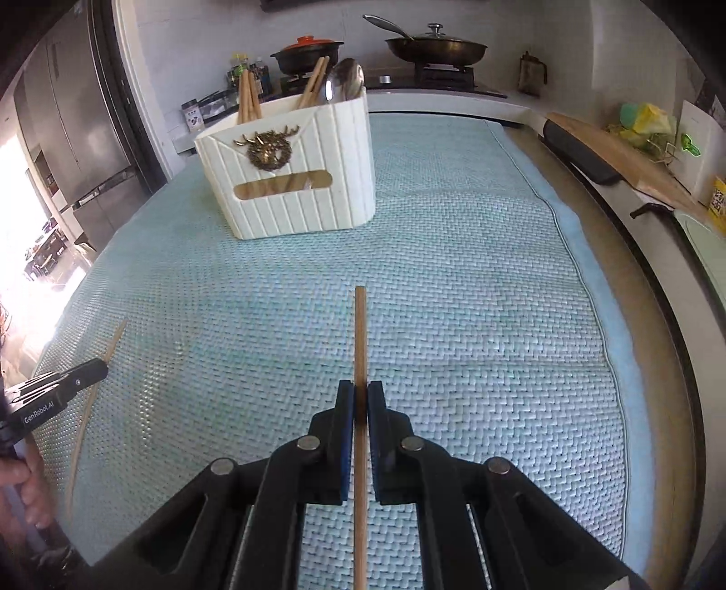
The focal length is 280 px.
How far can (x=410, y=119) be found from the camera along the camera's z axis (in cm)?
48.9

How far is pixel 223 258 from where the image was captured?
0.26 meters

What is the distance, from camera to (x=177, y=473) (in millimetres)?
136

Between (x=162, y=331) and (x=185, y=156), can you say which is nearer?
(x=162, y=331)

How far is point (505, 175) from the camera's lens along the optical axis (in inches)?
12.39

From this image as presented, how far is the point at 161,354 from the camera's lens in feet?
0.65

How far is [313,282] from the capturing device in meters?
0.22

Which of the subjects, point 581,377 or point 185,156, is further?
point 185,156

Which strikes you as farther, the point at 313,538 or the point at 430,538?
the point at 313,538

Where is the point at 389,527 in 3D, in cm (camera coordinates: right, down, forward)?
(1.6, 11.1, 11.4)

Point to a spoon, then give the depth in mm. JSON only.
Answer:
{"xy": [347, 80], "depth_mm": 206}

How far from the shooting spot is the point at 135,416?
16.2cm

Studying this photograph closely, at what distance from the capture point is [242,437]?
0.15 m

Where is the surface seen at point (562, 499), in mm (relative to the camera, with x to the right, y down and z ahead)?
(118, 107, 101)

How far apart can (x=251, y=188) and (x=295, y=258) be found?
8.0 centimetres

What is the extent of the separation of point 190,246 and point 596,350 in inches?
16.84

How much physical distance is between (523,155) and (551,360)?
0.40 meters

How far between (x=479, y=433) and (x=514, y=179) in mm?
337
